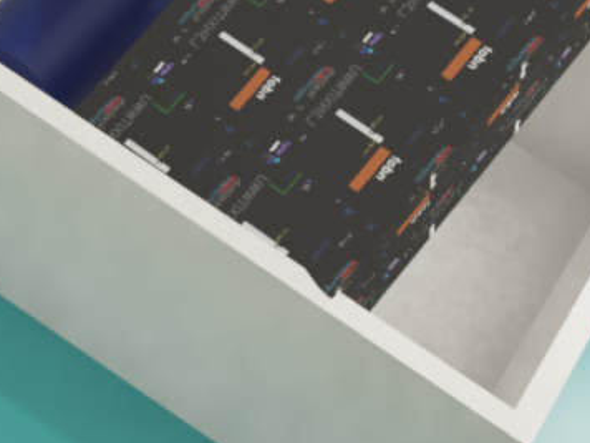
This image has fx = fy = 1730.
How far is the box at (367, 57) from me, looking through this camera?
29.9 in.
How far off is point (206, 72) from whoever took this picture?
30.0 in.
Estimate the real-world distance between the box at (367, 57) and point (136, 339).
6.4 in.
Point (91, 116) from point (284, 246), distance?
4.2 in.
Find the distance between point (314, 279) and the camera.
28.3 in.
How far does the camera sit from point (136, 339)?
30.8 in.
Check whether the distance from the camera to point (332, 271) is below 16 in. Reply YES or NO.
NO.
